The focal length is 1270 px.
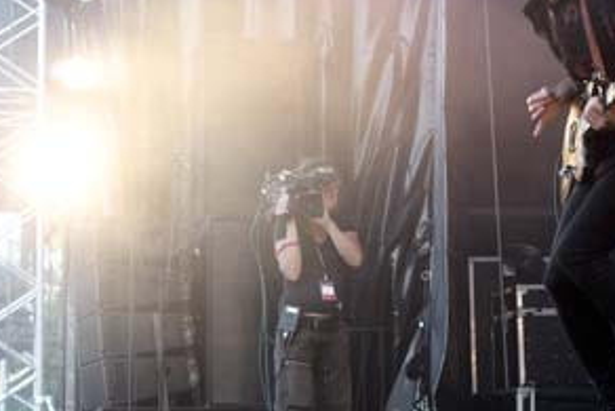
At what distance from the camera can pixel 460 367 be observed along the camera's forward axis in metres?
8.01

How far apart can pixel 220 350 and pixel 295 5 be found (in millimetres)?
2382

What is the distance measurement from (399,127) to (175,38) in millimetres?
3026

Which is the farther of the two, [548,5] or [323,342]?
[323,342]

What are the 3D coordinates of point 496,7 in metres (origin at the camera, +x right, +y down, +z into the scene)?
(1.18, -1.24, 8.13)

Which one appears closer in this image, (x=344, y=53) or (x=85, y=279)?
(x=344, y=53)

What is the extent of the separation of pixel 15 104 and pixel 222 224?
370 inches

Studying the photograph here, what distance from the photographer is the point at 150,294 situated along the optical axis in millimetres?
8953

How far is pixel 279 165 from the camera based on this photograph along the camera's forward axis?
27.7ft

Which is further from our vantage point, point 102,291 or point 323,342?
point 102,291

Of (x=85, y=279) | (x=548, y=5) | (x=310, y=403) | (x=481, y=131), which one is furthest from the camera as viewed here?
(x=85, y=279)

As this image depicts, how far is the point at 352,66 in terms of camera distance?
8682 mm

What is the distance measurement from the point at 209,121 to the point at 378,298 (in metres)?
1.65

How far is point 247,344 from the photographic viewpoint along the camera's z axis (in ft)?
27.0

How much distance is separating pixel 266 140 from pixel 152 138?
3.49 meters

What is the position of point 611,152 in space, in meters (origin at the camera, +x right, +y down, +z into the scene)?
(0.94, -0.16, 4.02)

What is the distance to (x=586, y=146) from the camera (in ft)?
13.4

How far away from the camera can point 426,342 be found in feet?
27.8

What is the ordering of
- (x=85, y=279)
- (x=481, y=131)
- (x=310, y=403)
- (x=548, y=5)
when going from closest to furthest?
(x=548, y=5) < (x=310, y=403) < (x=481, y=131) < (x=85, y=279)

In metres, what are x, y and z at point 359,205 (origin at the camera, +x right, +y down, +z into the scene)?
(0.35, 0.00, 8.68)

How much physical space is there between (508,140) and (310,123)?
53.1 inches

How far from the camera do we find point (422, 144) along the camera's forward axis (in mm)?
8011

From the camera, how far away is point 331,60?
868 centimetres
